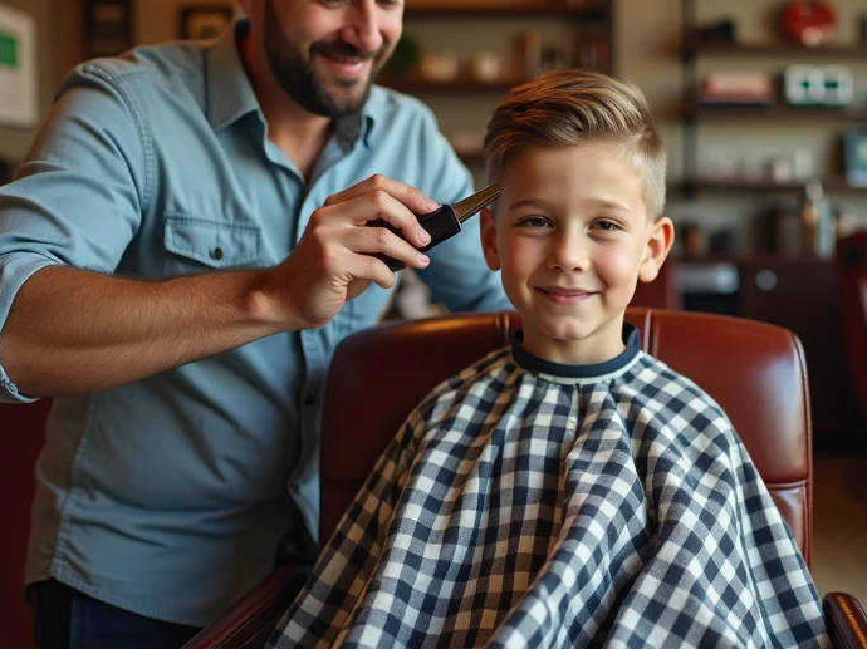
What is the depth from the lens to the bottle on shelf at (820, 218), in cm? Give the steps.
Edge pixels: (814, 178), (821, 258)
Real size across the view ≈ 38.4 cm
Apparent size = √((821 - 814)² + (258 - 178)²) = 80 px
Focal length ≈ 1130 px
Distance from the camera = focal length × real size / apparent size = 1130 × 38.4 / 80 = 542.4 cm
